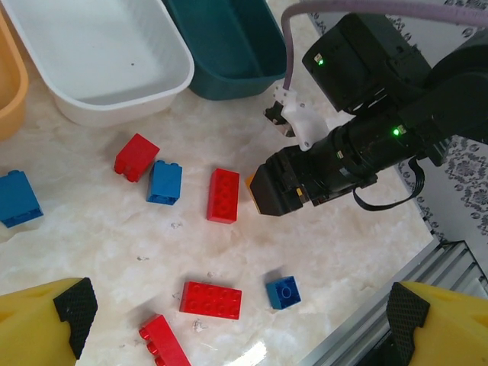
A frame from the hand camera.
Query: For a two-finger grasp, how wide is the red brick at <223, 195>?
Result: 1.5 inches.
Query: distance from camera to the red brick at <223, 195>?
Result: 14.5 inches.
